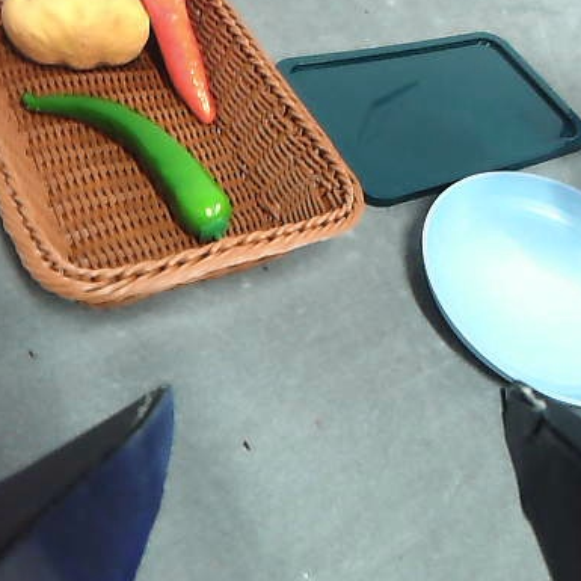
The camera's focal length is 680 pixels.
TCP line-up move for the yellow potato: 17 cm left, 7 cm up
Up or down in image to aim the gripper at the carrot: up
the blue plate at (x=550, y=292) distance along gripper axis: 35 cm
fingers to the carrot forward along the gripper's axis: 40 cm
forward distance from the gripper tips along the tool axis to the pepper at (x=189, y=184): 28 cm
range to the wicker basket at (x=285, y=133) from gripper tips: 34 cm
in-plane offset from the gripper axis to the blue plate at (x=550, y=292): 15 cm right, 12 cm down
